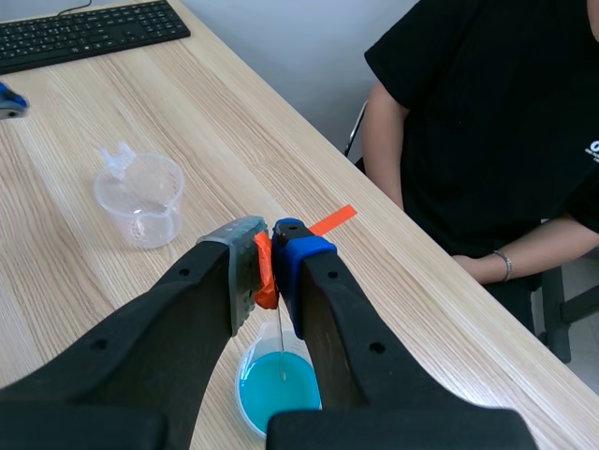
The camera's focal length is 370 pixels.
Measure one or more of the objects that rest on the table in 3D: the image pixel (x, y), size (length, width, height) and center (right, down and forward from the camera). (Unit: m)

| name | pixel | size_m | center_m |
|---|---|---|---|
| clear plastic cup | [141, 193] | [0.099, 0.091, 0.086] | [-0.184, -0.027, 0.441] |

